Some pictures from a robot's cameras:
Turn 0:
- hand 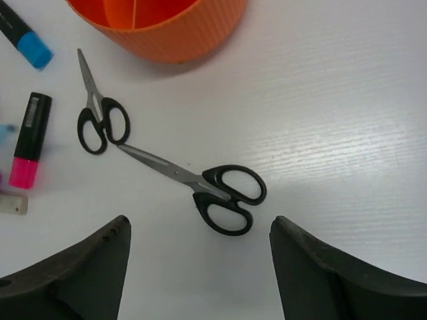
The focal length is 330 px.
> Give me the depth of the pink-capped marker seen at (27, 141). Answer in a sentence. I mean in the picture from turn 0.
The pink-capped marker seen at (27, 141) has a depth from the camera of 33.8 centimeters.
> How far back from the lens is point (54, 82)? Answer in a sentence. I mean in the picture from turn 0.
Point (54, 82) has a depth from the camera of 35.0 centimeters.
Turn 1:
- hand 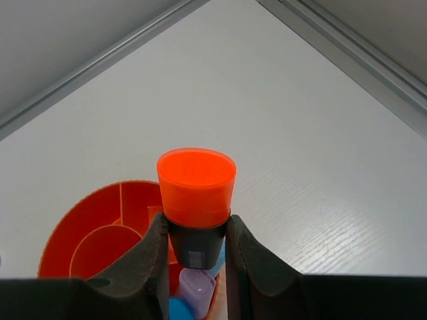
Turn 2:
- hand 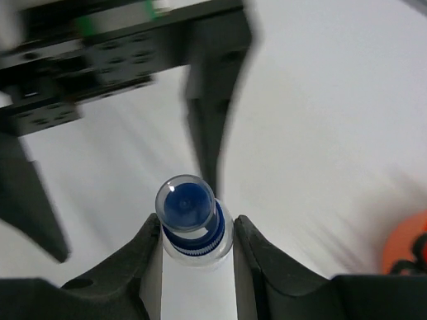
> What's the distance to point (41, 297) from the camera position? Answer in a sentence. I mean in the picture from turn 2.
From the lens, point (41, 297) is about 3.9 centimeters away.
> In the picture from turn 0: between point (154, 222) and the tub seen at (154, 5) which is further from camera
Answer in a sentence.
Of point (154, 222) and the tub seen at (154, 5), the more distant from the viewpoint is point (154, 222).
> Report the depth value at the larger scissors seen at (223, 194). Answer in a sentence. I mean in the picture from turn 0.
The larger scissors seen at (223, 194) lies at roughly 29.8 centimeters from the camera.
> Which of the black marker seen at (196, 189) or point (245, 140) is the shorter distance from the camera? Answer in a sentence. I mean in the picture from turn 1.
For the black marker seen at (196, 189) versus point (245, 140), closer to the camera is the black marker seen at (196, 189).
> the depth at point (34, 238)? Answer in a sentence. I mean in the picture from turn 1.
Measured from the camera, point (34, 238) is 36.8 centimeters away.
